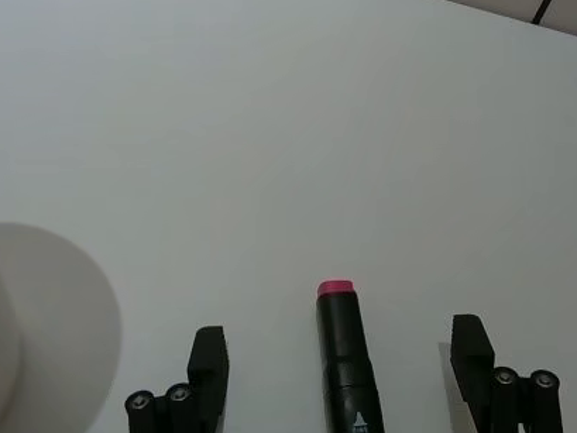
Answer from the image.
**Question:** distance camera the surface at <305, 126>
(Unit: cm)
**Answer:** ~27cm

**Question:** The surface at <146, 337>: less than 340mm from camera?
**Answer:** yes

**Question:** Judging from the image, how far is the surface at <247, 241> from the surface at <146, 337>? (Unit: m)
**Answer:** ~0.05m

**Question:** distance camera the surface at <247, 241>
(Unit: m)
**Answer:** ~0.23m

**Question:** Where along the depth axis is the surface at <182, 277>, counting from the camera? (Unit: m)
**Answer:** ~0.22m

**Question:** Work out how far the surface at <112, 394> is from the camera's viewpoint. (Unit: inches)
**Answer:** ~8in

